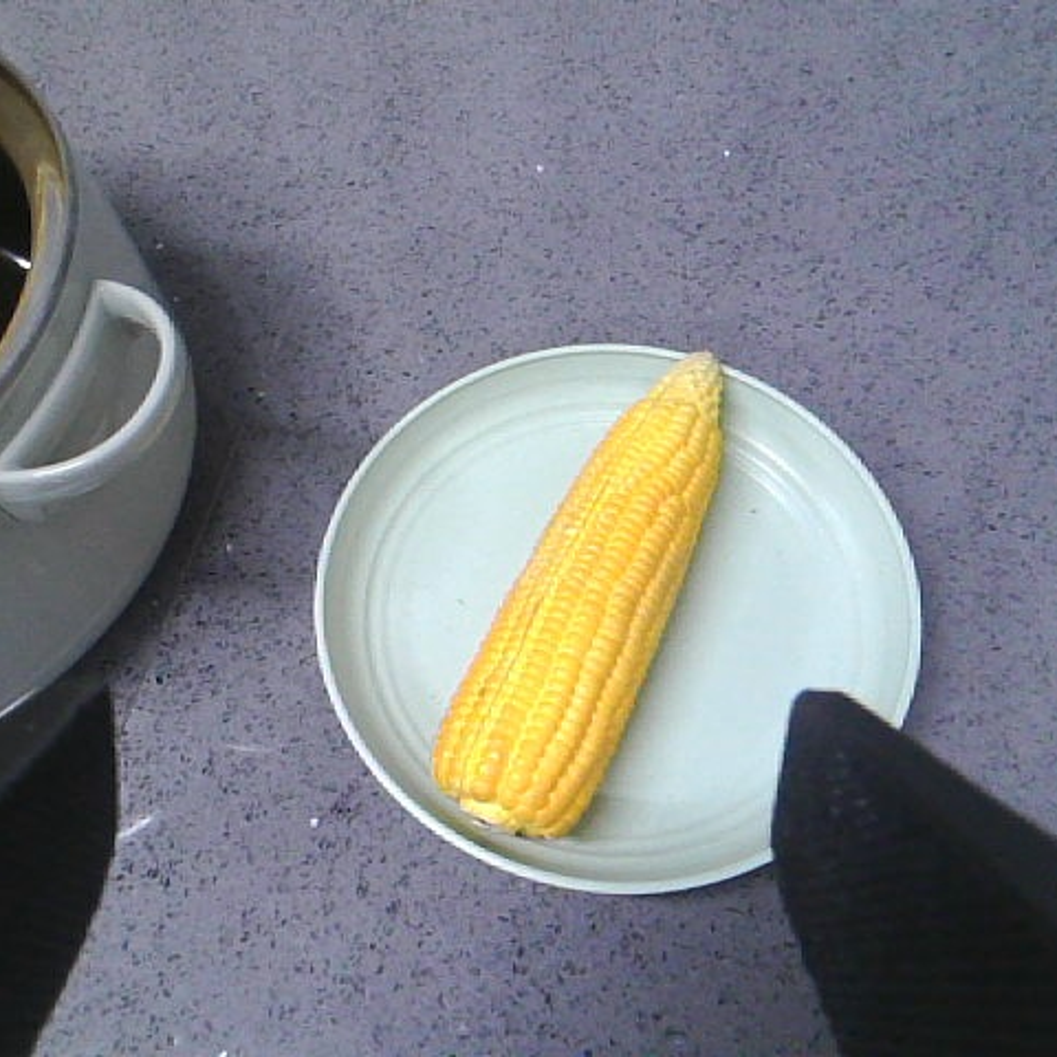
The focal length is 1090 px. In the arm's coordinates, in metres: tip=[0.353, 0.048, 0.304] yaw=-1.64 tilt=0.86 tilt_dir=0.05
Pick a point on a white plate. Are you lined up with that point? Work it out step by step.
White plate: pixel (800, 595)
Spot straight below the gripper: (549, 966)
Offset right in the image ~ 0.089 m
Offset up in the image ~ 0.115 m
Image right, in the arm's axes = (cos(yaw), sin(yaw)) = (cos(-1.64), sin(-1.64)) = (-0.069, -0.998)
Image up, in the arm's axes = (-sin(yaw), cos(yaw)) = (0.998, -0.069)
Move = offset right * image right + offset up * image up = 0.089 * (-0.069, -0.998) + 0.115 * (0.998, -0.069) = (0.109, -0.097) m
Target = tip + move = (0.353, 0.048) + (0.109, -0.097) = (0.462, -0.049) m
Distance to move = sqrt(0.109**2 + (-0.097)**2) = 0.146 m
Lined up (within 0.02 m)? 0.146 >= 0.02, so no
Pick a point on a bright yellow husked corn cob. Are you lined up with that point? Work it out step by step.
Bright yellow husked corn cob: pixel (547, 694)
Spot straight below the gripper: (549, 966)
Offset right in the image ~ 0.003 m
Offset up in the image ~ 0.070 m
Image right, in the arm's axes = (cos(yaw), sin(yaw)) = (cos(-1.64), sin(-1.64)) = (-0.069, -0.998)
Image up, in the arm's axes = (-sin(yaw), cos(yaw)) = (0.998, -0.069)
Move = offset right * image right + offset up * image up = 0.003 * (-0.069, -0.998) + 0.070 * (0.998, -0.069) = (0.070, -0.008) m
Target = tip + move = (0.353, 0.048) + (0.070, -0.008) = (0.423, 0.040) m
Distance to move = sqrt(0.070**2 + (-0.008)**2) = 0.070 m
Lined up (within 0.02 m)? 0.070 >= 0.02, so no
